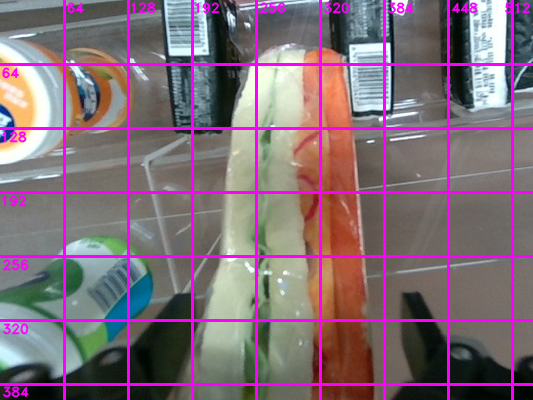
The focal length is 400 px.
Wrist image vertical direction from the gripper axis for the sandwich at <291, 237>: Up
